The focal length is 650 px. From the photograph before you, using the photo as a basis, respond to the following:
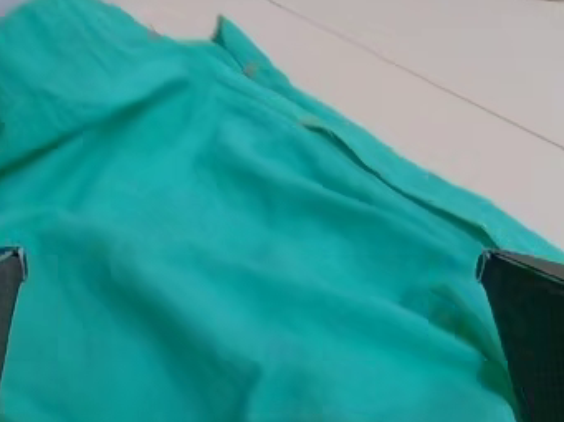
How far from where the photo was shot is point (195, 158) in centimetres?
29.4

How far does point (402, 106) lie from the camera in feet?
1.284

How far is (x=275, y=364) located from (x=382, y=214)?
9.2 cm

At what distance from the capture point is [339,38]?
466 mm

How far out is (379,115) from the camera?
0.380 metres

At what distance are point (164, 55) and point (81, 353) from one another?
183 millimetres

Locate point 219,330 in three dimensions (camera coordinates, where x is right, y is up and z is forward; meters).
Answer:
(-0.019, -0.036, 0.197)

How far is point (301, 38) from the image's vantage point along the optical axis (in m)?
0.460

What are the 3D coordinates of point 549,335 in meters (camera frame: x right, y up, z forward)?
(0.034, -0.016, 0.087)

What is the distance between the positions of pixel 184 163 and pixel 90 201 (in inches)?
1.91

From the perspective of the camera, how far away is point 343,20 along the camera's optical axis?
1.621 ft

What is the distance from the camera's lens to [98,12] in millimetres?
320

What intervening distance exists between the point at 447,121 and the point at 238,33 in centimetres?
13.2

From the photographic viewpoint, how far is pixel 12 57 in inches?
11.13

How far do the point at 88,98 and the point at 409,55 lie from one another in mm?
245

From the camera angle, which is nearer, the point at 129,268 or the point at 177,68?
the point at 129,268

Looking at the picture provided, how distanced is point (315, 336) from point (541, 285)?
12.3 cm

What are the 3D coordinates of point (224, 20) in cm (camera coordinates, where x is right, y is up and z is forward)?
(-3.6, 11.6, 40.0)

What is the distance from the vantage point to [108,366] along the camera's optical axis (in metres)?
0.192

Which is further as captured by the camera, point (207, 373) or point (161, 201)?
point (161, 201)

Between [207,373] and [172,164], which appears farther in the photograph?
[172,164]
